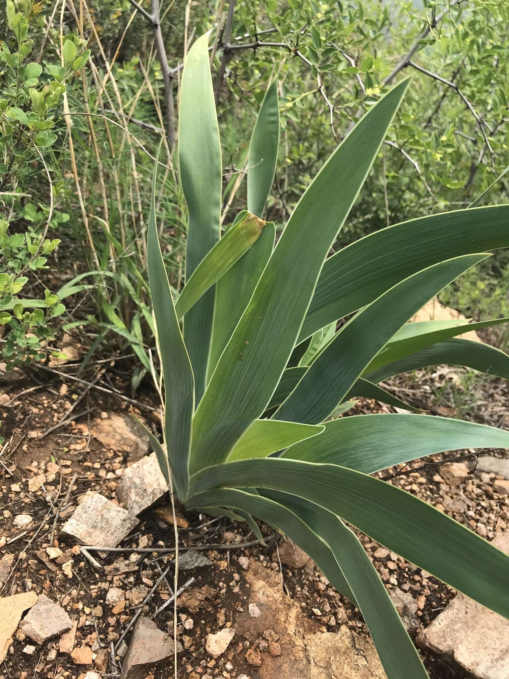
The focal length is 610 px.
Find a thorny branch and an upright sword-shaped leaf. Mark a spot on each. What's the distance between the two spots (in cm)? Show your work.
Thorny branch: pixel (465, 100), depth: about 92.5 cm
Upright sword-shaped leaf: pixel (286, 292), depth: about 55.4 cm
Difference in the image plane: about 43.6 cm
Depth difference = 92.5 - 55.4 = 37.1 cm
Total distance = sqrt(difference in the image plane^2 + depth difference^2) = sqrt(43.6^2 + 37.1^2) = 57.2 cm
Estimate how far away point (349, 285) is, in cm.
64.7
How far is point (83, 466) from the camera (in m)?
0.805
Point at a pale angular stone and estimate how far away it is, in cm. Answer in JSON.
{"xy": [99, 522], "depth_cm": 72.4}
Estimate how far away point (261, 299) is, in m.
0.554
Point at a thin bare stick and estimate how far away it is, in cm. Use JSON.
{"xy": [173, 549], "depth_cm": 72.7}
